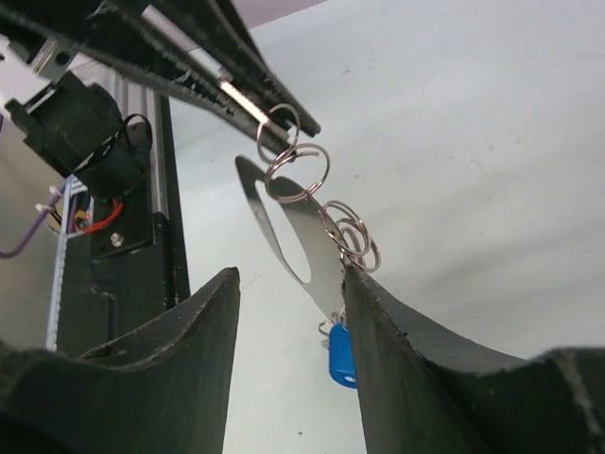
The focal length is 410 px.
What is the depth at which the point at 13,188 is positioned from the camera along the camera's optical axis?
541mm

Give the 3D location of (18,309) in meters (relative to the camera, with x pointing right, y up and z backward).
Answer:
(-0.307, -0.089, -0.428)

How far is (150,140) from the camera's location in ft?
1.689

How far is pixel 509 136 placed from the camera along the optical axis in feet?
1.362

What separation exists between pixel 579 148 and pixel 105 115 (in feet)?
1.507

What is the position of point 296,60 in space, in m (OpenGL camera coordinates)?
(-0.009, 0.228, -0.556)

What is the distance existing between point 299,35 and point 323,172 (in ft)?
0.864

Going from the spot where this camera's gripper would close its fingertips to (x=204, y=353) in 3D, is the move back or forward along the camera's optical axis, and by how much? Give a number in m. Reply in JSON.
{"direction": "back", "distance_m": 0.064}

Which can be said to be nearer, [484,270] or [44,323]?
[484,270]

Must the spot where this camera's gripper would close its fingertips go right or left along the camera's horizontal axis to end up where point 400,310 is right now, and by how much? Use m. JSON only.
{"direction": "right", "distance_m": 0.028}

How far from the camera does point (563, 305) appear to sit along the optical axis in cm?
32.1

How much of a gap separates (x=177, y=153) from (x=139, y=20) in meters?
0.431

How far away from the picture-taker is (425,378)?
0.061 m

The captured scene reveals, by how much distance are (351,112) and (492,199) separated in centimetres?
19.0

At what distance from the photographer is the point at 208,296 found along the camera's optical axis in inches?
4.28

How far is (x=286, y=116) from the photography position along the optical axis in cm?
12.2

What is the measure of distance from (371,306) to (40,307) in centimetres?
44.2

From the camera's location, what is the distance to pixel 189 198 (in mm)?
465

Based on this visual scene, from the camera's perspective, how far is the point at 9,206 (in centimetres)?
52.3

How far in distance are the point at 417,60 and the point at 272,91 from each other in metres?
0.449

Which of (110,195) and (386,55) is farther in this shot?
(386,55)

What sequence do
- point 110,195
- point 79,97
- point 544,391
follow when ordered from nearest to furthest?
1. point 544,391
2. point 79,97
3. point 110,195

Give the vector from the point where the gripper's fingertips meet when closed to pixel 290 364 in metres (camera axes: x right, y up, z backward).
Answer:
(-0.006, -0.098, -0.192)

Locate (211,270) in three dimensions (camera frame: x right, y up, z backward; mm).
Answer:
(-92, -44, -408)

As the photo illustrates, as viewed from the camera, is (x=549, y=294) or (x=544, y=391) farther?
(x=549, y=294)

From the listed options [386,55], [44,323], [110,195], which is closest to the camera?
[44,323]

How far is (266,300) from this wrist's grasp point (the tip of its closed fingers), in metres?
0.235
